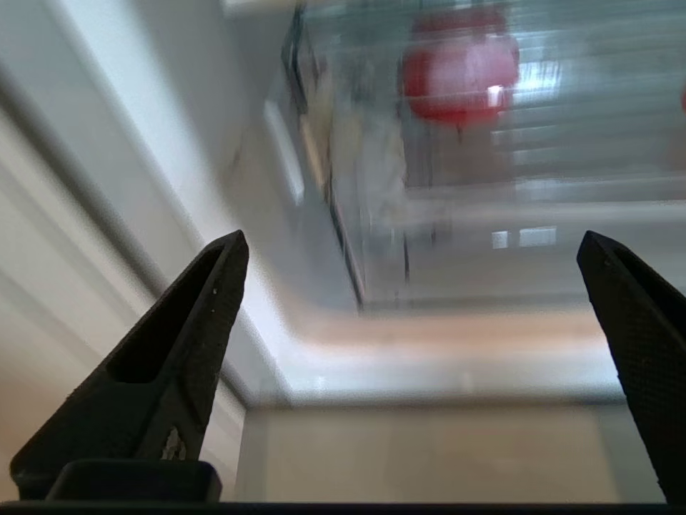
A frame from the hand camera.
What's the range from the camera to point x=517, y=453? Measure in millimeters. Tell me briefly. In this image, the depth of point x=517, y=453 is roughly 249 mm.
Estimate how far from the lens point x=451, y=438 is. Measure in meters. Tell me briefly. From the viewpoint of this photo, point x=451, y=438 is 0.260 m away.
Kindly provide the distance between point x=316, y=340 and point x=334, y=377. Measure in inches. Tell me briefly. The straight-line distance between point x=316, y=340 and point x=334, y=377 is 0.9 in.
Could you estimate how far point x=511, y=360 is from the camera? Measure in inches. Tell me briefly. From the lens, point x=511, y=360 is about 9.4 in away.
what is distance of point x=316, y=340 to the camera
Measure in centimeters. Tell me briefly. From the viewpoint of this photo, point x=316, y=340 is 25.3 cm away.
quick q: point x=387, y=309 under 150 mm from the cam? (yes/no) No
